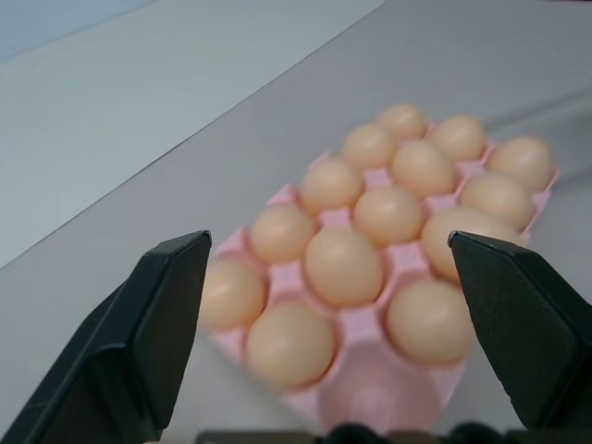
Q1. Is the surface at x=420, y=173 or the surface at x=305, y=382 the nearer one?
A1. surface at x=305, y=382

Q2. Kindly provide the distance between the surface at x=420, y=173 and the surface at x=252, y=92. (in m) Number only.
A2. 0.233

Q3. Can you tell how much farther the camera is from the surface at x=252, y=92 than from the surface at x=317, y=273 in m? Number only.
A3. 0.214

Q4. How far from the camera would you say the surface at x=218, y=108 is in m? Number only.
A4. 0.370

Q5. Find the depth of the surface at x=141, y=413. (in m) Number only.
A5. 0.065

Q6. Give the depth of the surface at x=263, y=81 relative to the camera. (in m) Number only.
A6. 0.405

